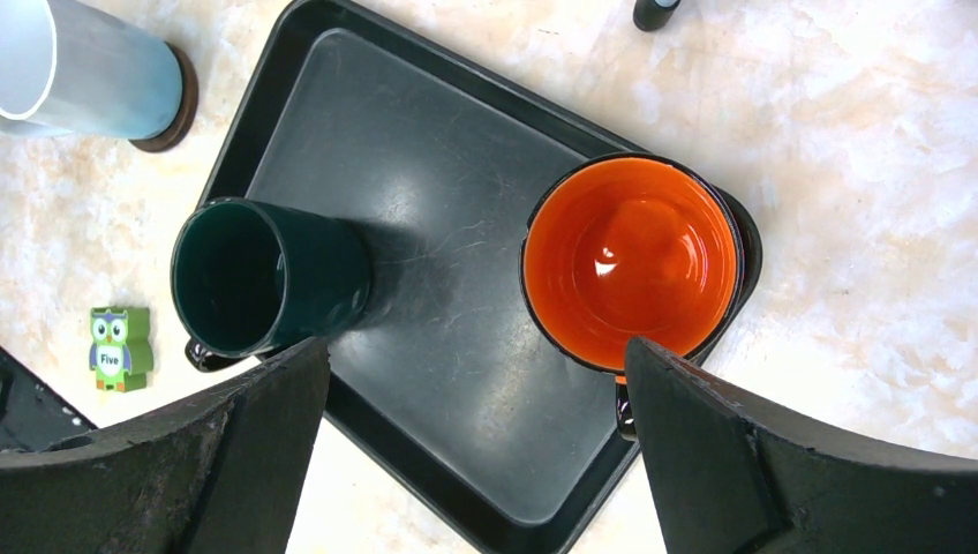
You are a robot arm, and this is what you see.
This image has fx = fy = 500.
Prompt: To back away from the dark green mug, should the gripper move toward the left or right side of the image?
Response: right

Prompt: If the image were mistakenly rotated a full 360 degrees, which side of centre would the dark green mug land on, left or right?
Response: left

